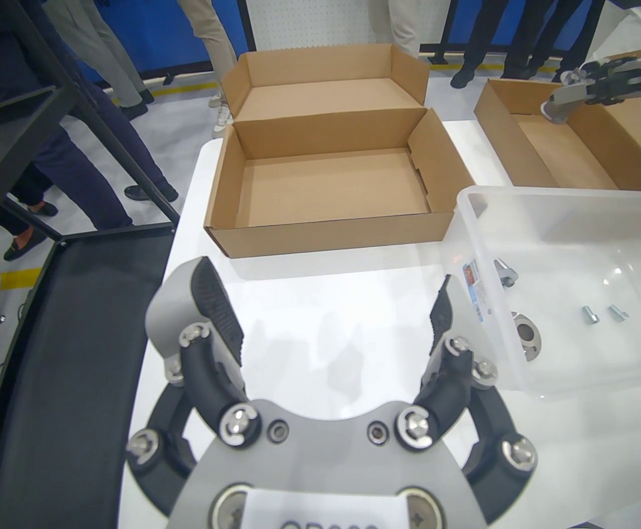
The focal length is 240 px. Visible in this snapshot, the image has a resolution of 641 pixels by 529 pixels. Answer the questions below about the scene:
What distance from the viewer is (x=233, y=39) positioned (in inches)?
57.67

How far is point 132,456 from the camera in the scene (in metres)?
0.062

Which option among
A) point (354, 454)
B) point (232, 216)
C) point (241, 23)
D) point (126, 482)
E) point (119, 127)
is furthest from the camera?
point (241, 23)

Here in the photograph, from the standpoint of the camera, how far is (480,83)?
158.5cm

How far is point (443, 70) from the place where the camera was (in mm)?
1700

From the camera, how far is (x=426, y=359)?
25.4 centimetres

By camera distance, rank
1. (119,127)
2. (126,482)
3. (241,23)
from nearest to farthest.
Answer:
(126,482)
(119,127)
(241,23)

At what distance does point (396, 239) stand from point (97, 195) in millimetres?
1081

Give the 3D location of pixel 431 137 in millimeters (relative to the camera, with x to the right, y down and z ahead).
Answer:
(167, -192, 351)

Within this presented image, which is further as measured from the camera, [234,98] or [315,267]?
[234,98]

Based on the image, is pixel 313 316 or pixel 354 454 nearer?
pixel 354 454

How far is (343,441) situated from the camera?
0.057 metres

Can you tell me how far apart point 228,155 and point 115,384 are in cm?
41.1

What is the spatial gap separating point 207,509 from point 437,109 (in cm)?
190.2

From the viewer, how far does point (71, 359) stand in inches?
15.78

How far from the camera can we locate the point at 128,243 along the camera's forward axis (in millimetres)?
531

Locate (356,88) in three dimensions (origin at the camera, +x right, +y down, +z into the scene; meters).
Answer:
(0.070, -0.343, 0.452)

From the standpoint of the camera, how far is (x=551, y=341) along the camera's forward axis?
10.26 inches

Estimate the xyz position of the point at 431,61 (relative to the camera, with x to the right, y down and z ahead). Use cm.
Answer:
(86.4, -158.4, 175.7)

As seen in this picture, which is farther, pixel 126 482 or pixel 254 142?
pixel 254 142

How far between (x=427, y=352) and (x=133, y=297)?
0.530 metres

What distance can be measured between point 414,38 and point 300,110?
1296mm

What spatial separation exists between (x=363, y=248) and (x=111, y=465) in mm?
474
